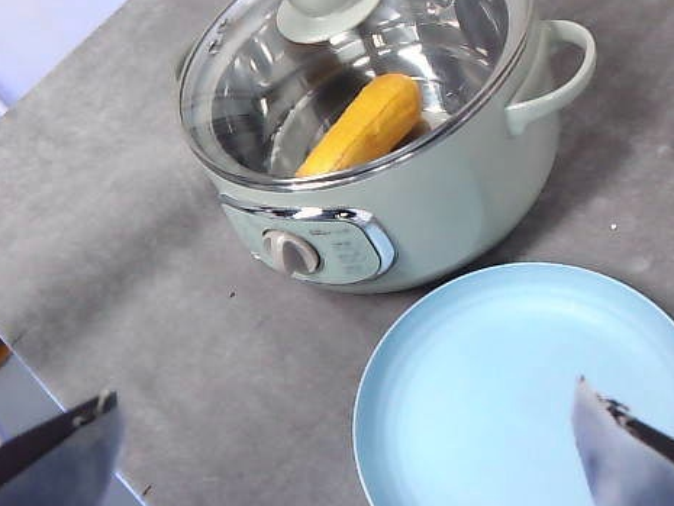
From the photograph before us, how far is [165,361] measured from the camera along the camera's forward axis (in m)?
0.507

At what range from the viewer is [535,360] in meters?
0.395

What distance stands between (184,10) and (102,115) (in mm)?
172

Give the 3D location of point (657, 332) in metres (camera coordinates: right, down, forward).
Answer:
(0.182, 0.045, 0.367)

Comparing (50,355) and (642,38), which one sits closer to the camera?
(642,38)

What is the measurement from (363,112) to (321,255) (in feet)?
0.387

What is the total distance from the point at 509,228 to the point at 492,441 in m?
0.141

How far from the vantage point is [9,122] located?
31.43 inches

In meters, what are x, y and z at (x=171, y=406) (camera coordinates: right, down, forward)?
(-0.122, 0.114, 0.482)

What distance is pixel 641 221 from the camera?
1.410 ft

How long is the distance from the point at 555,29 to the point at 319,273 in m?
0.203

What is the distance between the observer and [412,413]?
1.325 ft

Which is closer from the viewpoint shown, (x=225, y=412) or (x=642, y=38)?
(x=225, y=412)

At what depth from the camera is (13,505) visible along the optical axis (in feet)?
0.298

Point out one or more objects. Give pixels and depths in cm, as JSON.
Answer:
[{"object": "short yellow-orange corn cob", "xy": [364, 125], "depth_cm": 45.6}]

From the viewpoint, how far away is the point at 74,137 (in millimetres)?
733

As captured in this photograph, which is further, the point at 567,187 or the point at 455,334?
the point at 567,187

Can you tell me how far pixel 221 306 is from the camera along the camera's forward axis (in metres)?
0.520
